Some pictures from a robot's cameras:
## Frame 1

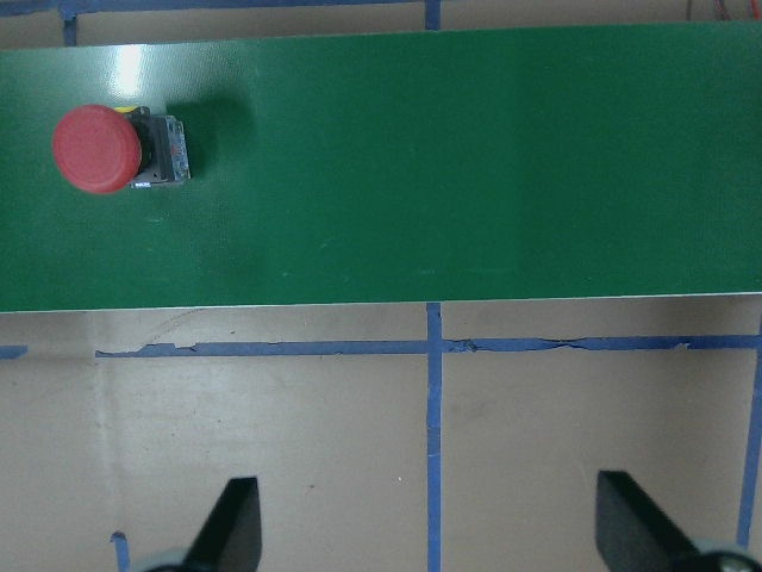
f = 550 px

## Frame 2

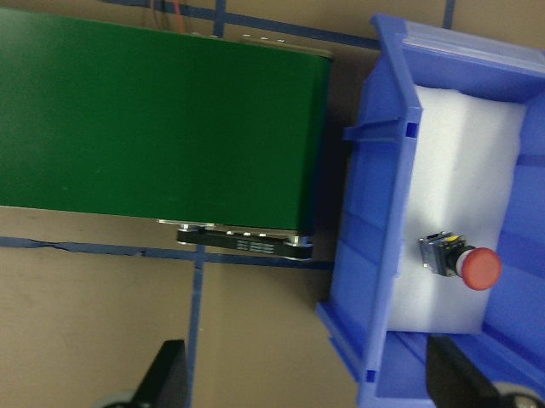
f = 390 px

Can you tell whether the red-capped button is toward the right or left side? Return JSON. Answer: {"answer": "right"}
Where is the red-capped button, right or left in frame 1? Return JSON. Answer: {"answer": "left"}
